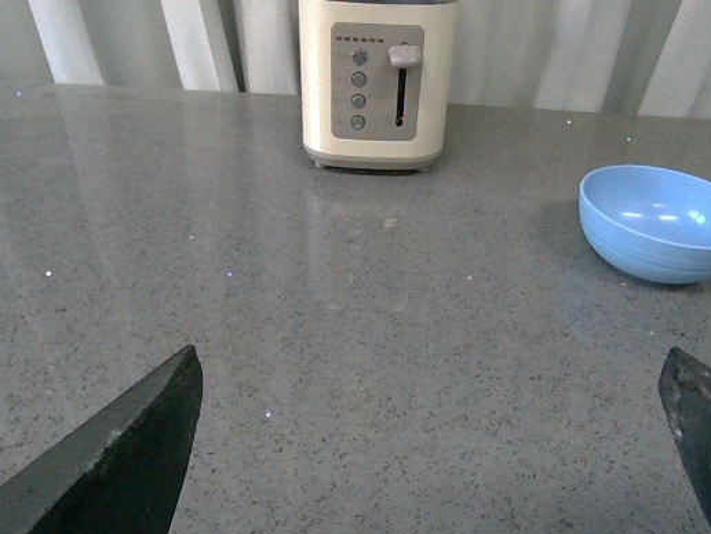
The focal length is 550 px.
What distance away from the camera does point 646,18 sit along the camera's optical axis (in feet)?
2.33

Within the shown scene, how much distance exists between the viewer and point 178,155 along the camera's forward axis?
0.61m

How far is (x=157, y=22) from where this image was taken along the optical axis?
2.523 feet

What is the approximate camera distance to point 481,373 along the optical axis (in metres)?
0.34

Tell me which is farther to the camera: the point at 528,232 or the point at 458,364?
the point at 528,232

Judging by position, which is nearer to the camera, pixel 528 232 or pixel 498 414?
pixel 498 414

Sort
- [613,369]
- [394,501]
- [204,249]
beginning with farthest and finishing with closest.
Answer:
[204,249] > [613,369] > [394,501]

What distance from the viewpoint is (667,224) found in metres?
0.46

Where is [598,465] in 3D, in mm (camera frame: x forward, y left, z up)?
(288, -129, -105)

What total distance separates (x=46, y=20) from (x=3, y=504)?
86.8cm

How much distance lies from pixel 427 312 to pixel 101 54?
686mm

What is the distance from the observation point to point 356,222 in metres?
0.49

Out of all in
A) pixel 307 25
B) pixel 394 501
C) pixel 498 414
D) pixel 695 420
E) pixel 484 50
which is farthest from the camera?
pixel 484 50

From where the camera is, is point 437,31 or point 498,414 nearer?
point 498,414

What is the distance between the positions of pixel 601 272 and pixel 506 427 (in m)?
0.19

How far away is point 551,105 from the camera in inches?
30.32

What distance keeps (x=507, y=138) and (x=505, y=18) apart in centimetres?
17.6

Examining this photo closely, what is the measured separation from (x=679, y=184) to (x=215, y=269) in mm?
396

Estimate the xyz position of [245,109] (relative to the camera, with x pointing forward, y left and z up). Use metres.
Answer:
(0.738, 0.147, 0.211)

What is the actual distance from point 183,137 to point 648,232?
51.0cm

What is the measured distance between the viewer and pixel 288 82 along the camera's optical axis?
30.70 inches

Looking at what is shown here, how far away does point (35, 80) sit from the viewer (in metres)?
0.83

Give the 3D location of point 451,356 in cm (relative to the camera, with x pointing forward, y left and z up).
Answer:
(35.4, -6.2, -5.7)
